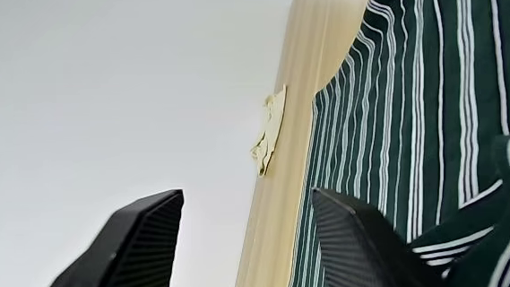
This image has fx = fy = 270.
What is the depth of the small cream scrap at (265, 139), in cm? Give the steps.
True size ≈ 20.3 cm
Endpoints: (257, 168), (280, 89)
Apparent size = √((280 − 257)² + (168 − 89)²) = 82 px
Distance from the camera = focal length × true size ÷ apparent size = 270 × 20.3 ÷ 82 = 66.8 cm
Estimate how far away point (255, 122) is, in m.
0.733
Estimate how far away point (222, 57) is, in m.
0.760
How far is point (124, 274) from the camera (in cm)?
6.0
